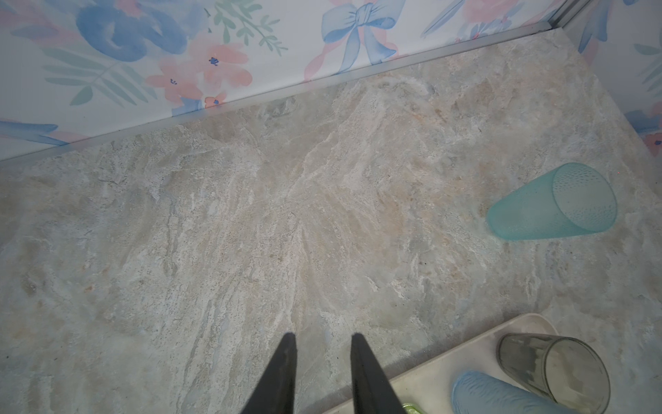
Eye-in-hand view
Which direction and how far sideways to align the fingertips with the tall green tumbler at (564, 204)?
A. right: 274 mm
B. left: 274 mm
A
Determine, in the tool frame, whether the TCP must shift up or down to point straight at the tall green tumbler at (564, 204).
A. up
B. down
B
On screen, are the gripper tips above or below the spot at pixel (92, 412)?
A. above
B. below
A
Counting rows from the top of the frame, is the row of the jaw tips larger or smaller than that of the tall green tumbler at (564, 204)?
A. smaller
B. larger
B
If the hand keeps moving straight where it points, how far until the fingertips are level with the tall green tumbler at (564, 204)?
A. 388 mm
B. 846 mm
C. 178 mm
C
